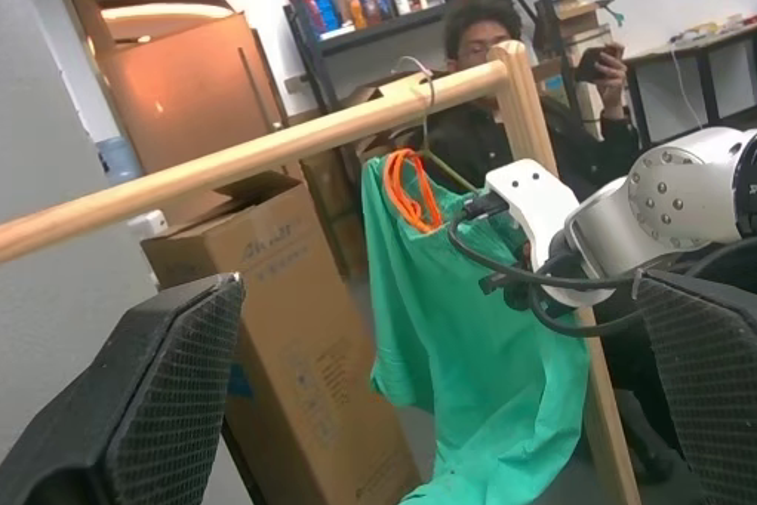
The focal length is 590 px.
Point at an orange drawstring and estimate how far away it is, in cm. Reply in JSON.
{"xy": [412, 211], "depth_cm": 52.1}
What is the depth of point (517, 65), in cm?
49.8
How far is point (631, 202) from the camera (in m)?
0.32
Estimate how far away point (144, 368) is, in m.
0.07
